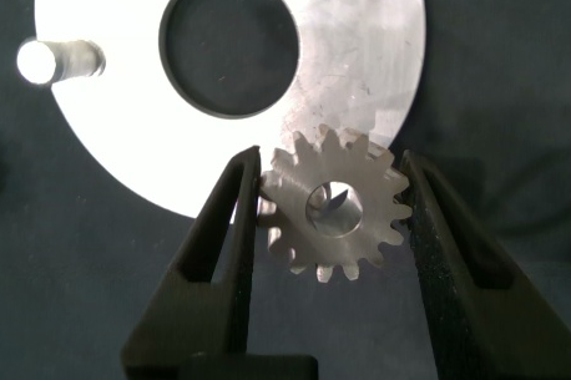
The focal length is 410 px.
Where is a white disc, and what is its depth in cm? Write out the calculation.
Pixel: (163, 145)
Opposite edges: (52, 84), (417, 84)
Size in pixels = 417 - 52 = 365 px
Actual size ≈ 13.5 cm
Depth = focal length * actual size / size in pixels = 410 * 13.5 / 365 = 15.2 cm
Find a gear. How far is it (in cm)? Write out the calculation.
Pixel: (308, 197)
Opposite edges: (315, 265), (355, 133)
Size in pixels = sqrt((355 - 315)^2 + (265 - 133)^2) = 138 px
Actual size ≈ 3.8 cm
Depth = focal length * actual size / size in pixels = 410 * 3.8 / 138 = 11.3 cm
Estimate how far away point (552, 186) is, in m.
0.166
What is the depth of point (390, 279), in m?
0.184
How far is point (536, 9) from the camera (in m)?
0.143
